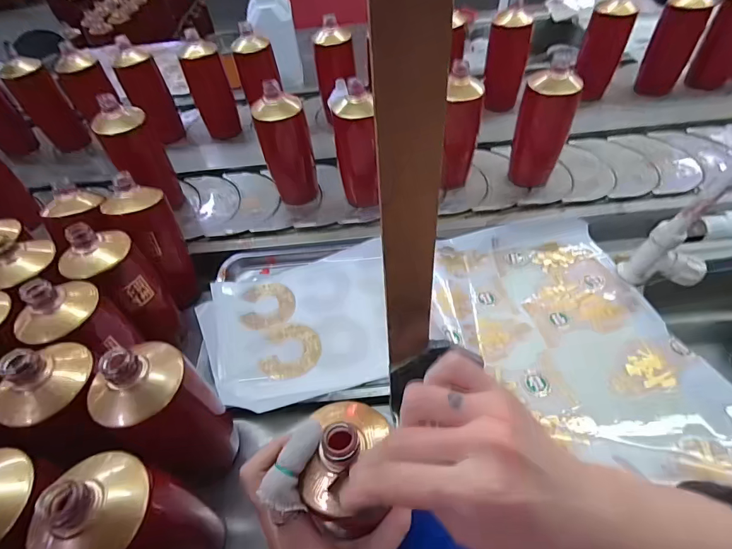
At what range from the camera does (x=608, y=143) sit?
0.766m

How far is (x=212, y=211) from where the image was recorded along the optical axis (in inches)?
28.52

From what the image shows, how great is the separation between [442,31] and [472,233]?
464 mm

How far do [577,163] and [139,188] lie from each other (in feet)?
2.429

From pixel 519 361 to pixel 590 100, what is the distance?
705mm

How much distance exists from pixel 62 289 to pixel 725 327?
0.953 metres

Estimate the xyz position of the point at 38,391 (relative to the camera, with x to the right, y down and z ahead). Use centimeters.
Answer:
(-27.5, 9.8, 32.6)

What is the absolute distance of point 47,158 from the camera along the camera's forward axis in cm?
90.7

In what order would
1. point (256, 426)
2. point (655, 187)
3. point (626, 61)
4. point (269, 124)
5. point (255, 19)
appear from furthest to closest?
point (626, 61) > point (255, 19) > point (655, 187) > point (269, 124) > point (256, 426)

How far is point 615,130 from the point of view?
78.7 centimetres

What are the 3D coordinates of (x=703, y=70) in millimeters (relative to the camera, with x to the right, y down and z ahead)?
(777, -469, 896)

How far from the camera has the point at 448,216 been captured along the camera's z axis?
0.670 m

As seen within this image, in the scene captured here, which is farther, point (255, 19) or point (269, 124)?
point (255, 19)

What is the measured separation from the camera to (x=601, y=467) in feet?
0.707

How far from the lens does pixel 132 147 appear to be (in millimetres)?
639

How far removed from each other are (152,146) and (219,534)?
0.599 metres

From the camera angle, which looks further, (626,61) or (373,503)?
(626,61)

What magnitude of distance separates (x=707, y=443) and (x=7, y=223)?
884 millimetres

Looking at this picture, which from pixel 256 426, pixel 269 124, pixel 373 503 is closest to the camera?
pixel 373 503

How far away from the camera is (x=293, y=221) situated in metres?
0.681

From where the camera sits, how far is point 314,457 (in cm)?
27.1

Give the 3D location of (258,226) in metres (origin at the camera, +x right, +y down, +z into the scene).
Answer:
(-0.188, -0.083, 0.682)

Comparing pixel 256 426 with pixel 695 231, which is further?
pixel 695 231
